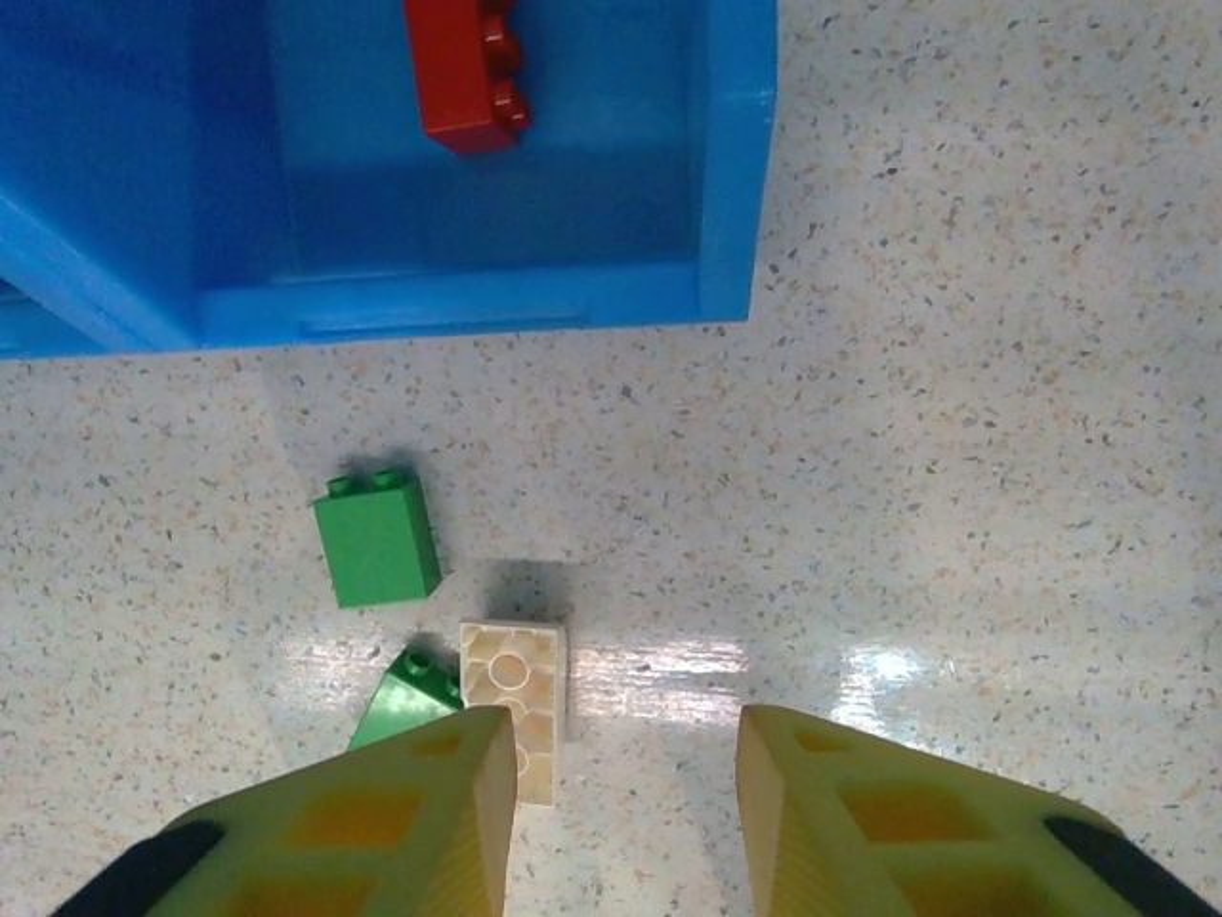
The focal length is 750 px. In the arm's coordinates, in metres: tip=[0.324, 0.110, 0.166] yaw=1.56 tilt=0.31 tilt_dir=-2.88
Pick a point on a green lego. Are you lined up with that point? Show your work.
Green lego: at (379, 549)
Spot straight below the gripper: (662, 495)
Gap right in the picture ≈ -0.091 m
Gap up in the picture ≈ -0.016 m
Picture right, in the arm's axes = (cos(yaw), sin(yaw)) = (cos(1.56), sin(1.56)) = (0.011, 1.000)
Picture up, in the arm's axes = (-sin(yaw), cos(yaw)) = (-1.000, 0.011)
Move = gap right * picture right + gap up * picture up = -0.091 * (0.011, 1.000) + (-0.016) * (-1.000, 0.011) = (0.015, -0.091) m
Goal = tip + move = (0.324, 0.110) + (0.015, -0.091) = (0.339, 0.019) m
Distance to move = sqrt(0.015^2 + (-0.091)^2) = 0.092 m
Lined up (within 0.02 m)? 0.092 >= 0.02, so no
